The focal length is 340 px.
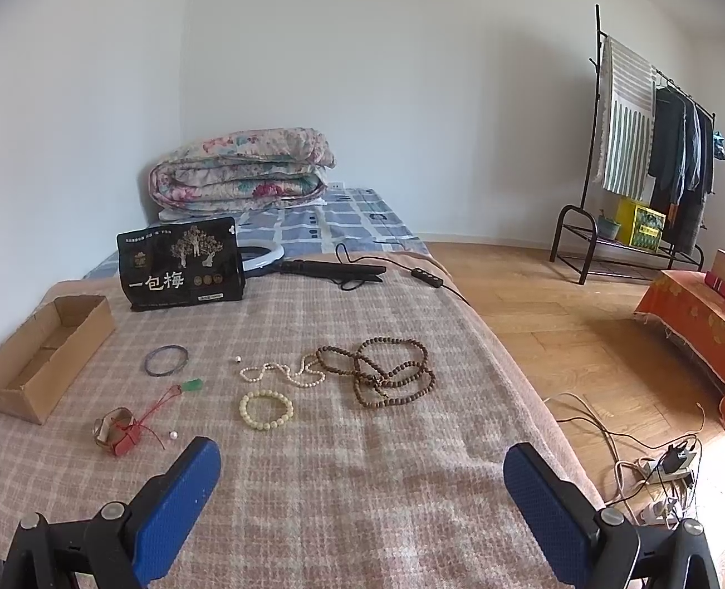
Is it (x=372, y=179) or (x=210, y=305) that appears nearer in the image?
(x=210, y=305)

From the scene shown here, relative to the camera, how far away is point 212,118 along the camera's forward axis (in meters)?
1.487

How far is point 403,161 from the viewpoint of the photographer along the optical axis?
1.751 m

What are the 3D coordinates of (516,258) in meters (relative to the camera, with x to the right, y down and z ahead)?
(0.889, -0.228, 1.849)

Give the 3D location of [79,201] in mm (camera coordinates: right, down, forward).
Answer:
(-836, -317, 742)

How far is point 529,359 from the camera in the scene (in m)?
1.005

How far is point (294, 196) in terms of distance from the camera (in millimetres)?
1308

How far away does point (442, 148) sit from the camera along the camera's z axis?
1.741m

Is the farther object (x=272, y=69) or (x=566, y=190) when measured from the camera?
(x=566, y=190)

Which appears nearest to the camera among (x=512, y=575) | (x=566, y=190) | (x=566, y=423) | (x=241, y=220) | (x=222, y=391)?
(x=512, y=575)

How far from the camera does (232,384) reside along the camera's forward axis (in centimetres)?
39.3

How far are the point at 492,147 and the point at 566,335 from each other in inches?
46.59

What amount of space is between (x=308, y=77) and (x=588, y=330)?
173.8cm

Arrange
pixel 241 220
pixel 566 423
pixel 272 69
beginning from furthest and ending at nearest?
1. pixel 272 69
2. pixel 241 220
3. pixel 566 423

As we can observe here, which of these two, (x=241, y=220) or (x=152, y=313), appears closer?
(x=152, y=313)

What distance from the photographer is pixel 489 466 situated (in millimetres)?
292

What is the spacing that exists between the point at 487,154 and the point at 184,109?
1.668 meters

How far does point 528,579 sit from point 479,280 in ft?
4.698

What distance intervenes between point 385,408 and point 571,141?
7.290ft

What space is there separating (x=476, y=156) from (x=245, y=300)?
5.494 ft

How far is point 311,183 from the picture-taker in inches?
51.33

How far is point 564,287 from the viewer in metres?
1.532

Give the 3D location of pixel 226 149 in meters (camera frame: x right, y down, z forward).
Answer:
(-0.508, -0.567, 1.153)
